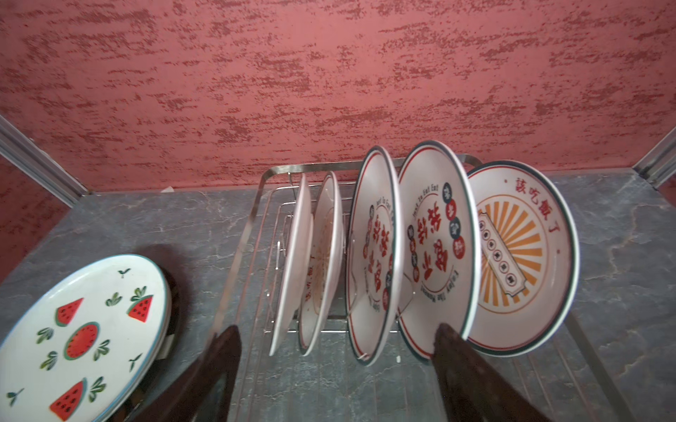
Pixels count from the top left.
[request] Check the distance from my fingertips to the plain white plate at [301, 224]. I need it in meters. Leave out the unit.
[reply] 0.11
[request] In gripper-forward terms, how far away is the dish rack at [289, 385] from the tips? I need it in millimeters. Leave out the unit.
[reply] 97
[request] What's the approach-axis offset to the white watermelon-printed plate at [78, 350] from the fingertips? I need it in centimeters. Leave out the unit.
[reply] 12
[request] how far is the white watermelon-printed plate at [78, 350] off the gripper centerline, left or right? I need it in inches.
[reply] left 13
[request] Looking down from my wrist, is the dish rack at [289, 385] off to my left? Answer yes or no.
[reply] Yes.
